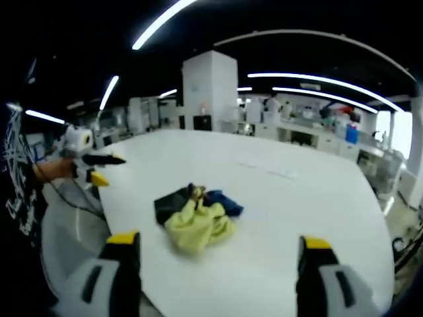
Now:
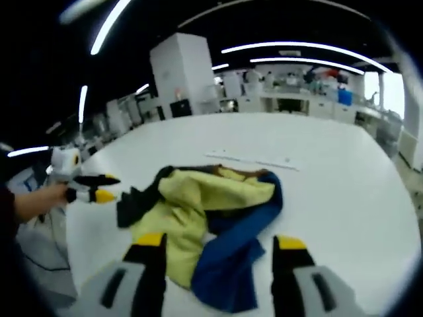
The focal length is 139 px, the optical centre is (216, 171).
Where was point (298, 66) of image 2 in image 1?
[316, 100]
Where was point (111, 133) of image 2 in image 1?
[128, 128]
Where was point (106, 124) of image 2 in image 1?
[124, 119]
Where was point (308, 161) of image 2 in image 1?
[300, 175]
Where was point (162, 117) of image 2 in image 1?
[182, 127]
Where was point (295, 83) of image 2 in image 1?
[310, 117]
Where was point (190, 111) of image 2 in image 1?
[211, 127]
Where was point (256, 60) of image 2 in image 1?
[278, 89]
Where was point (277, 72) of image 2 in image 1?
[295, 104]
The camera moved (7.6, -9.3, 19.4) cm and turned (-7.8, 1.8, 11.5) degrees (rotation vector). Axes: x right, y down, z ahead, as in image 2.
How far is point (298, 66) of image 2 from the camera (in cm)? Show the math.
Match in image 1: (316, 100)
Lens distortion: too large to triangulate
Estimated depth ≈ 375.3 cm
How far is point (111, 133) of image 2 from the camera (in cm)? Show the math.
Match in image 1: (128, 128)
Lens distortion: too large to triangulate
Estimated depth ≈ 412.4 cm
